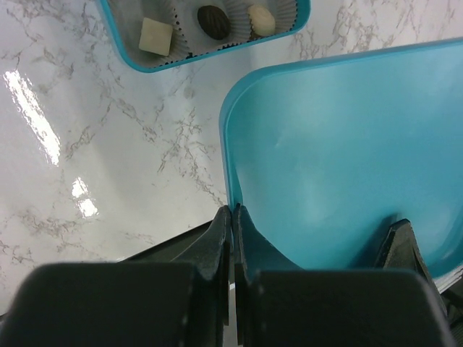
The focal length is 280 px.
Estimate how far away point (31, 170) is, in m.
0.269
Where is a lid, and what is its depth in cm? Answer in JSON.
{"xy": [343, 146], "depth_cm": 14.9}
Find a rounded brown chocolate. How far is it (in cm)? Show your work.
Pixel: (214, 22)
Edges: (202, 28), (226, 15)
Size in the image = sqrt((226 - 202)^2 + (28 - 15)^2) = 27 px
Actual size ≈ 2.6 cm
Depth = focal length * actual size / size in the image = 280 * 2.6 / 27 = 27.0 cm
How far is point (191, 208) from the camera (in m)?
0.363
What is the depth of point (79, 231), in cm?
31.1
